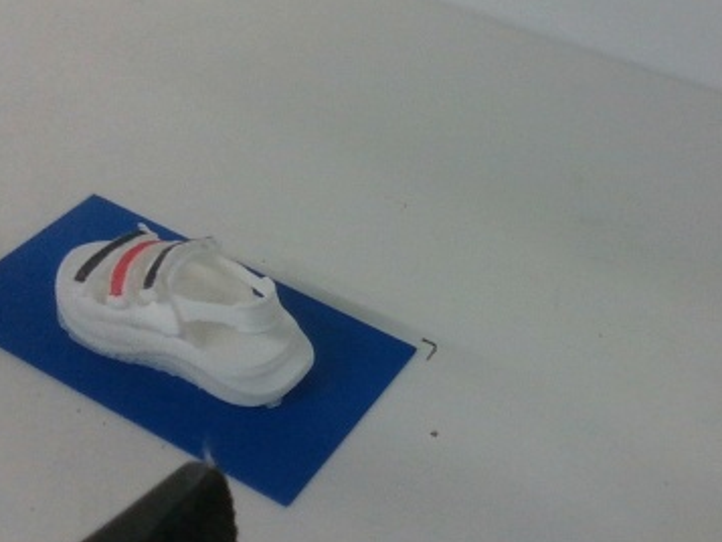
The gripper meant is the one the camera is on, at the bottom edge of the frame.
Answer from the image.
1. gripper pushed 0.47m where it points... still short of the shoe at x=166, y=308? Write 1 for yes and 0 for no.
0
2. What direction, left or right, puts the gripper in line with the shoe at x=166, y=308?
left
